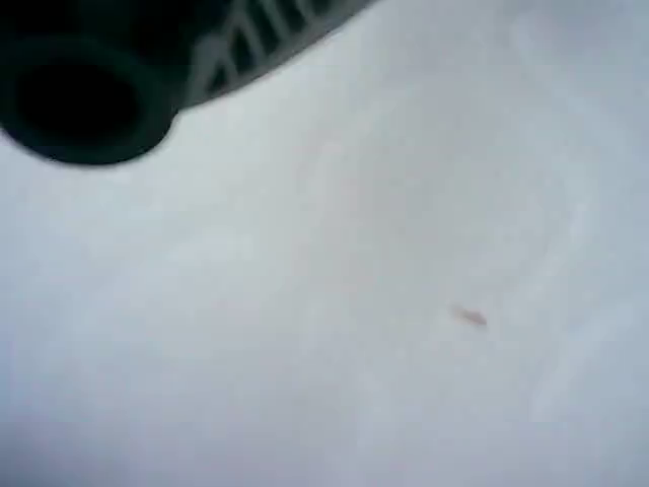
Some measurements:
what is distance of point (448, 105) to the camera
[inches] Digits only. 7.8
what is distance of point (114, 317) to the camera
[inches] Digits only. 9.1
what is distance of point (55, 287) to the camera
[inches] Digits only. 8.8
what is distance of point (97, 350) to the camera
[inches] Digits only. 9.3
what is distance of point (100, 299) to the camera
[inches] Digits only. 8.9
what is distance of point (44, 321) to the camera
[inches] Digits only. 9.1
Next, the distance between point (142, 389) and point (114, 317). [inches] Digits only. 1.8
Tell me how far into the scene point (142, 389) sits, measured from the camera. [inches] Digits only. 9.7
